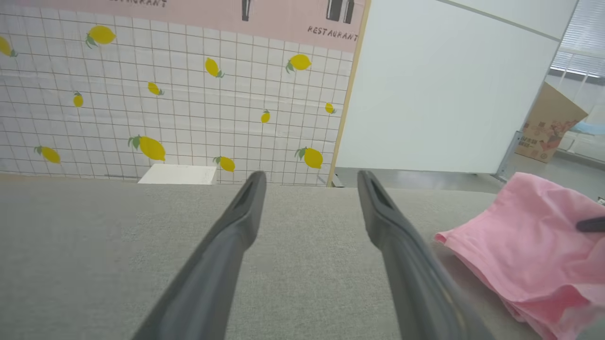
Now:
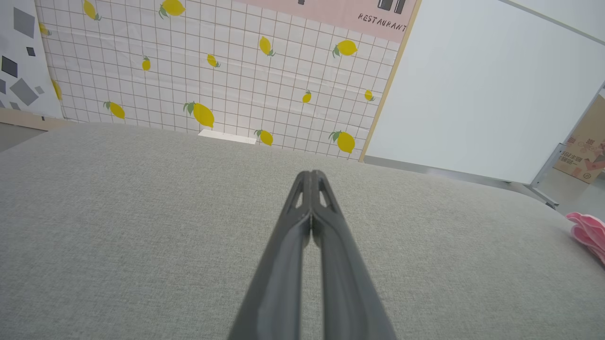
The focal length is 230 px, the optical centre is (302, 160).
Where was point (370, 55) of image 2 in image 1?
[325, 67]
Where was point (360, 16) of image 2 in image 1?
[309, 29]
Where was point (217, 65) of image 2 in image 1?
[161, 93]
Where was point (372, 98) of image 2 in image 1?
[334, 110]
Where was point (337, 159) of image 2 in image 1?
[299, 190]
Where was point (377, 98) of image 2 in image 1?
[338, 110]
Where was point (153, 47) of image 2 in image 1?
[84, 80]
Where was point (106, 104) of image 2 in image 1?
[37, 149]
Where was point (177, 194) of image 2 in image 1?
[81, 286]
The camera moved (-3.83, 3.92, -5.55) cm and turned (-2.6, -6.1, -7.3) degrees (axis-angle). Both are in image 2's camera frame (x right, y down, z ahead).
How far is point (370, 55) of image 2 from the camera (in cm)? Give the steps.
Same point in image 1: (325, 67)
Lens distortion: small
Without the rotation = (325, 67) rotated by (2.6, 6.1, 7.3) degrees = (364, 58)
Shift in x = 364 - 370 = -6 px, too small to triangulate
Estimated depth ≈ 81.3 cm
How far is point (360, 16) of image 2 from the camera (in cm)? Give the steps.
Same point in image 1: (309, 29)
Lens distortion: small
Without the rotation = (309, 29) rotated by (2.6, 6.1, 7.3) degrees = (352, 17)
Shift in x = 352 - 360 = -8 px, too small to triangulate
Estimated depth ≈ 75.6 cm
